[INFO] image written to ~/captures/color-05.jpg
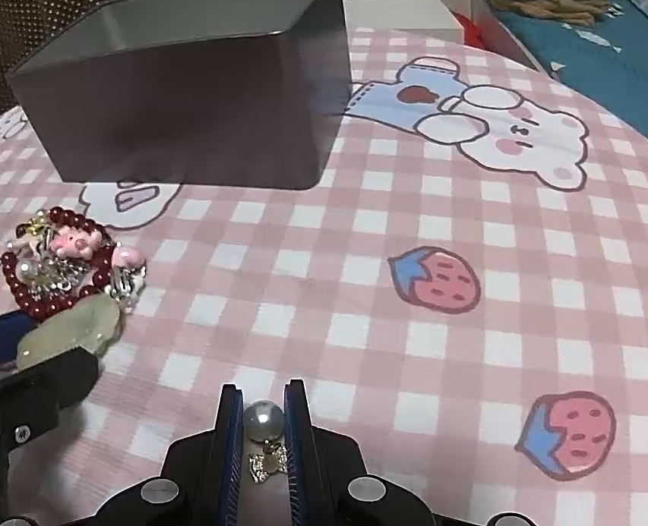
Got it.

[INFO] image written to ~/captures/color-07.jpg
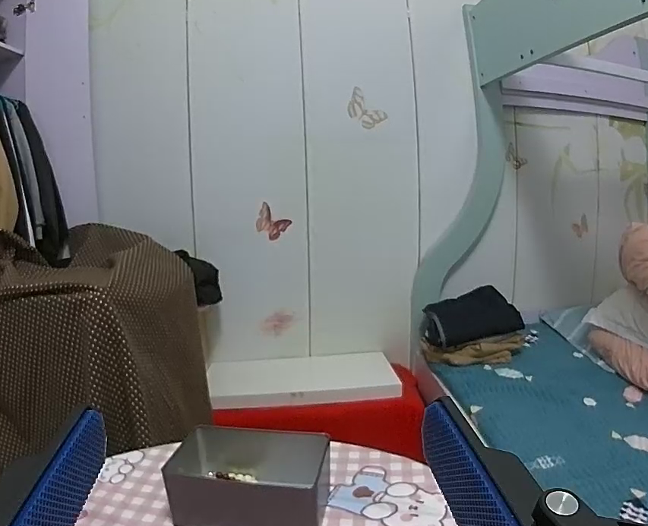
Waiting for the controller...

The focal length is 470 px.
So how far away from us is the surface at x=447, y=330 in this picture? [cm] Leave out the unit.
147.3
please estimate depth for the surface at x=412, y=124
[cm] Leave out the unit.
163.4
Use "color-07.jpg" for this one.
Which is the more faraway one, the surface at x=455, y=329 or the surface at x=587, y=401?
surface at x=455, y=329
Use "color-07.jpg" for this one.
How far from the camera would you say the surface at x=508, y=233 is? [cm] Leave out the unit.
172.0
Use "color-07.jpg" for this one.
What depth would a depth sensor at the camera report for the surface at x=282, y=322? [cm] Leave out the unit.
171.3
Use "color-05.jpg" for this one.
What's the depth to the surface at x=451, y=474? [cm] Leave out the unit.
11.3
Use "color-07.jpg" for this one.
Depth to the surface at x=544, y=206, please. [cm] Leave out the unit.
171.5
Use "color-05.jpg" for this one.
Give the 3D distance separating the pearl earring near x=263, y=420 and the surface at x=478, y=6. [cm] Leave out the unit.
148.3
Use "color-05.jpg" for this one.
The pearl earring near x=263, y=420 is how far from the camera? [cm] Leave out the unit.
12.1
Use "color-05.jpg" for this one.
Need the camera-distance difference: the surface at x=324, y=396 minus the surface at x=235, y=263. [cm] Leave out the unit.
-3.8
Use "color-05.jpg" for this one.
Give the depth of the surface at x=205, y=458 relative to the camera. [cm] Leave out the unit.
8.7
